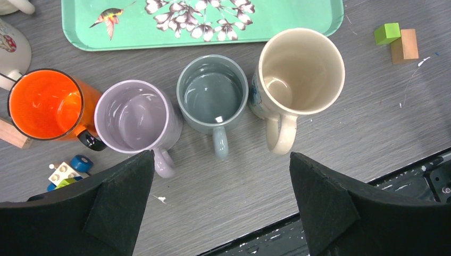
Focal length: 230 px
Which is closer to the robot gripper's fingertips: the orange mug located at (52, 101), or the lilac mug located at (138, 122)?
=> The lilac mug
Horizontally in the image, which side of the gripper is the cream mug located at (14, 45) on?
=> Left
With respect to the picture, does the cream mug located at (14, 45) head down or up to reach the orange mug located at (52, 101)?
=> Down
